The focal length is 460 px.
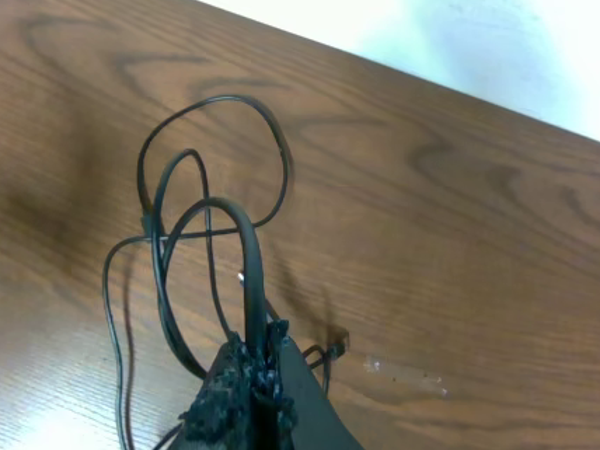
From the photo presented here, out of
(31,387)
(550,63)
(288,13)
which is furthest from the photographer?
(288,13)

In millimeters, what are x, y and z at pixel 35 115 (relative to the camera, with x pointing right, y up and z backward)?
(-274, 114, -439)

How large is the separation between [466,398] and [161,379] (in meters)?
0.29

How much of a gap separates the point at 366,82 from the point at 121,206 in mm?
293

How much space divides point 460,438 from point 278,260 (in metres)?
0.24

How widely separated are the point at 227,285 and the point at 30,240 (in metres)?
0.20

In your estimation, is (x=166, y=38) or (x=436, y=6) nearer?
(x=436, y=6)

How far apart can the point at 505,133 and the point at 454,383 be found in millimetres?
267

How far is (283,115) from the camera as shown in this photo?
48.0cm

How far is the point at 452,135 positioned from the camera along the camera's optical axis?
1.659 feet

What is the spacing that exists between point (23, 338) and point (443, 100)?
494 mm

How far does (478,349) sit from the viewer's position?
46.8 cm

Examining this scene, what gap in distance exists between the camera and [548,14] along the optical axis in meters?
0.39

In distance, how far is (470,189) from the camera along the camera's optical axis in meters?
0.50

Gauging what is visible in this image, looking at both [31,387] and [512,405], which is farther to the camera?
[512,405]

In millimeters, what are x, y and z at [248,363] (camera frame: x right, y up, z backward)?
(-10, -26, -87)

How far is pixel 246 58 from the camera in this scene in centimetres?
48.6

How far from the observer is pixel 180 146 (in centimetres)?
45.7

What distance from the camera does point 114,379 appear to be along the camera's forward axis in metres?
0.41

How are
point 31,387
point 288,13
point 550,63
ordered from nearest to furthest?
point 31,387, point 550,63, point 288,13

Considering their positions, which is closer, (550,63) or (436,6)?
(436,6)

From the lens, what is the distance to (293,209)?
46.4 centimetres

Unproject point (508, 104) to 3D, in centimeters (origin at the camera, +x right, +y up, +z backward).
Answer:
(22.3, 13.1, -51.6)
